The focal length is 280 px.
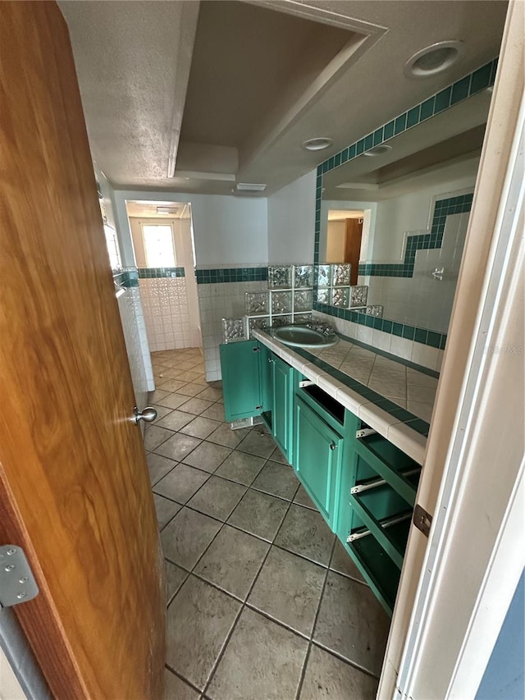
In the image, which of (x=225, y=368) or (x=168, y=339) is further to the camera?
(x=168, y=339)

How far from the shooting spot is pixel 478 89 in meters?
1.05

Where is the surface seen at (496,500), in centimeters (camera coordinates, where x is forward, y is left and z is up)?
(44, -37, -24)

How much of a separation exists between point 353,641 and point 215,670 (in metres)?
0.54

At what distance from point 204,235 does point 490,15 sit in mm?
2527

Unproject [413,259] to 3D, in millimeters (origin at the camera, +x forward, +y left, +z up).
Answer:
(1460, -792, 475)

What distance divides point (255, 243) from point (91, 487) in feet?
9.88

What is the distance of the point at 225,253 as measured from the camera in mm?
3068

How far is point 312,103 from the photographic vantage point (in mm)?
1227

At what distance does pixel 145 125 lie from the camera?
4.68 ft

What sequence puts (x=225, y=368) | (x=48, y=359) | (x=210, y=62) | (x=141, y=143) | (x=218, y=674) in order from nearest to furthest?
(x=48, y=359), (x=218, y=674), (x=210, y=62), (x=141, y=143), (x=225, y=368)

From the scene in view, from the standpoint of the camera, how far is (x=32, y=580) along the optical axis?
14.0 inches

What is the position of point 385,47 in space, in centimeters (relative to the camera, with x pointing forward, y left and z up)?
(92, -41, 101)

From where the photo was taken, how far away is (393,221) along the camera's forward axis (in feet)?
5.10

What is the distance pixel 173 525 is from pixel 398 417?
1.40 meters

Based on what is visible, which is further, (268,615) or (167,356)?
(167,356)

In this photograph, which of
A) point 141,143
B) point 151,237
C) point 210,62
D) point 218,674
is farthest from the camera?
point 151,237

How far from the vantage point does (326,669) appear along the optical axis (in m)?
1.03

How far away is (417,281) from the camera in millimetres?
1439

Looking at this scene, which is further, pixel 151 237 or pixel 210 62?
pixel 151 237

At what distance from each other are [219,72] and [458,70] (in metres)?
1.11

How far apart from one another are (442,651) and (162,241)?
4747 mm

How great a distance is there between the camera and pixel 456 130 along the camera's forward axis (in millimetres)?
1193
